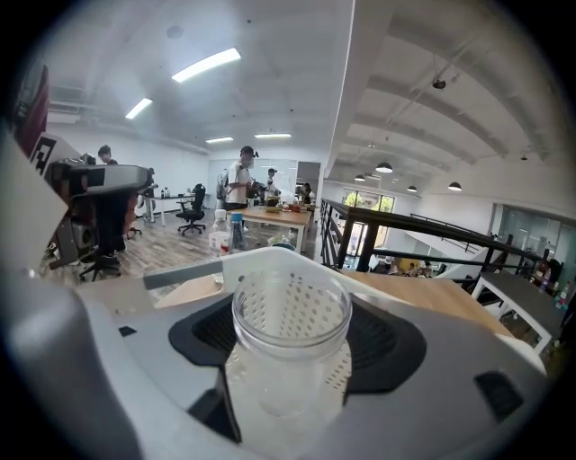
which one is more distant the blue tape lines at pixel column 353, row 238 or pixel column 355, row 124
Not in view.
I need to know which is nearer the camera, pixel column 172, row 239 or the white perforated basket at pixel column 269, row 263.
The white perforated basket at pixel column 269, row 263.
